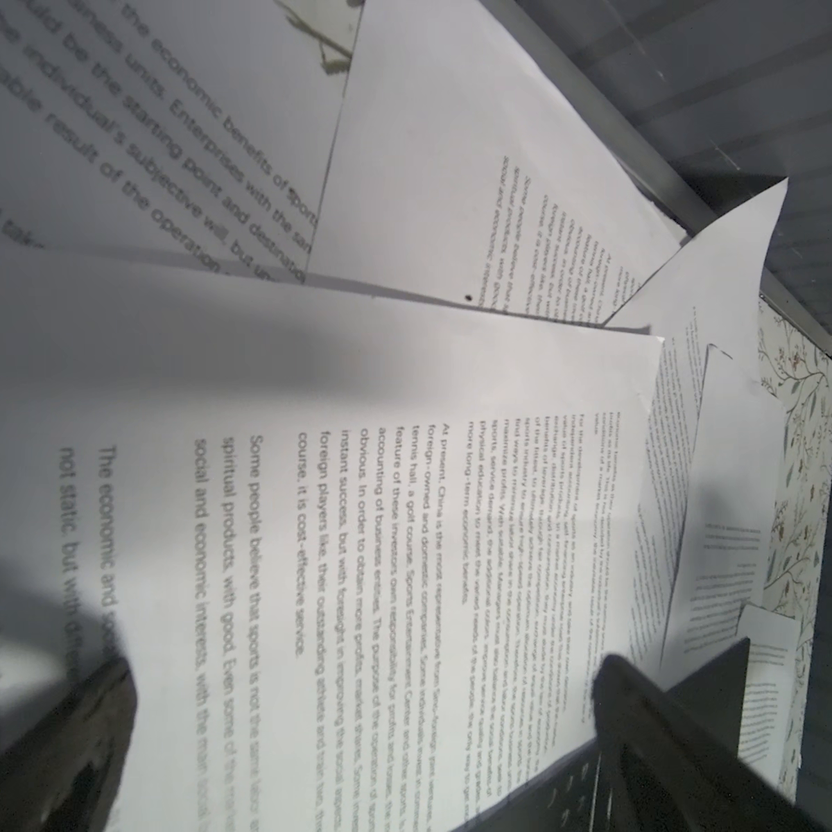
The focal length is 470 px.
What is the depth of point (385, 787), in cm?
14.4
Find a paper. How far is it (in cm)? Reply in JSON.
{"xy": [483, 206], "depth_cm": 15.1}
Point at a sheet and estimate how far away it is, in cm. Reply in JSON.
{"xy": [742, 423], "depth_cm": 33.1}
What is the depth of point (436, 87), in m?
0.135
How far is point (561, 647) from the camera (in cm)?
20.2
